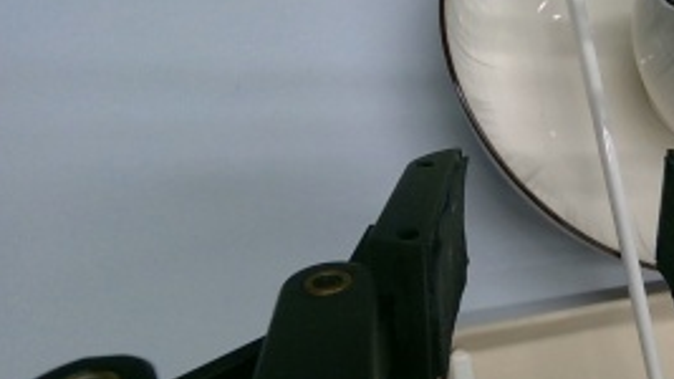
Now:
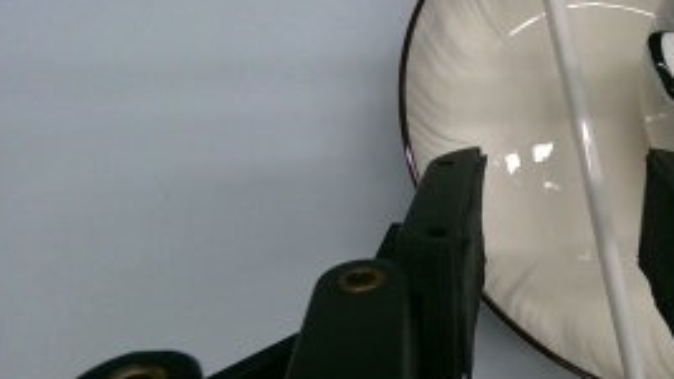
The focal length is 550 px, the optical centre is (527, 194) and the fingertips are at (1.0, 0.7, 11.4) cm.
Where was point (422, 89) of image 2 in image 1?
[457, 15]
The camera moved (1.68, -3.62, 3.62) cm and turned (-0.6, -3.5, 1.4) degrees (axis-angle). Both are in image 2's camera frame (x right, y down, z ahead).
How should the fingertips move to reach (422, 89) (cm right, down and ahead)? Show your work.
Same point in image 1: (457, 15)
Lens distortion: small
Without the rotation = (457, 15) rotated by (0.6, 3.5, -1.4) degrees = (486, 11)
Disparity in y = 11 − 89 = -78 px
Pixels from centre = 11 − 194 = -183 px
Depth = (focal length × move down − pixels from centre × move ahead) ÷ disparity = (550 × (-3.62) − (-183) × 3.62) ÷ (-78) = (-1991 − (-662.46)) ÷ (-78) = -1328.54 ÷ (-78) = 17.0 cm
Right of the camera = (x − centre x) × depth ÷ focal length = (422 − 527) × 17.0 ÷ 550 = -3.2 cm
Down from the camera = (y − centre y) × depth ÷ focal length = (89 − 194) × 17.0 ÷ 550 = -3.2 cm
From the fingertips = (right, down, depth) − fingertips = (-3.2, -3.2, 17.0) − (1.0, 0.7, 11.4) = (-4.2, -3.9, 5.6) cm
Between the fingers? no
